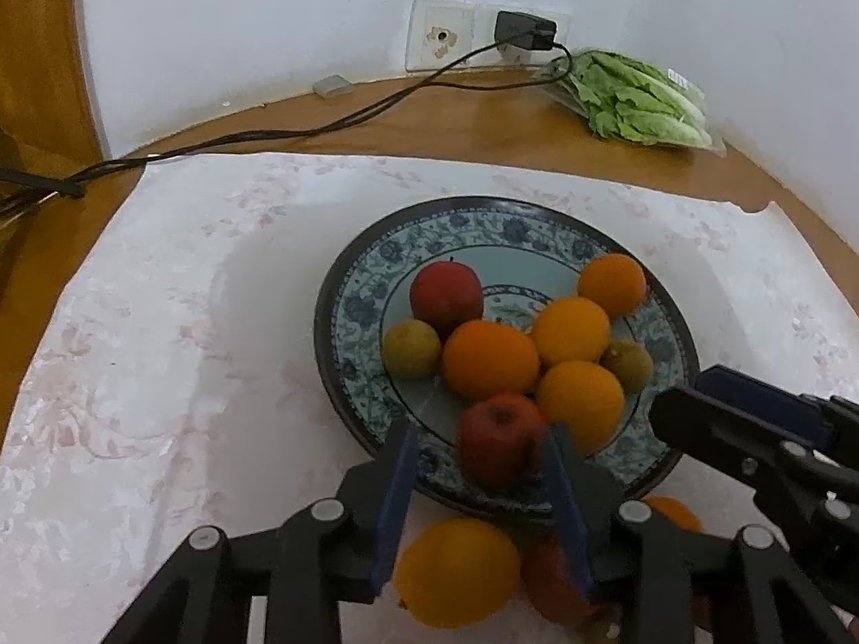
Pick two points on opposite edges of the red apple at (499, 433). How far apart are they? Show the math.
True size ≈ 3.3 cm
Edges: (481, 487), (513, 395)
Size in pixels = √((513 - 481)² + (487 - 395)²) = 97 px
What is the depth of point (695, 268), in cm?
26.2
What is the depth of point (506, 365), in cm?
14.8
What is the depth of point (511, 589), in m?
0.106
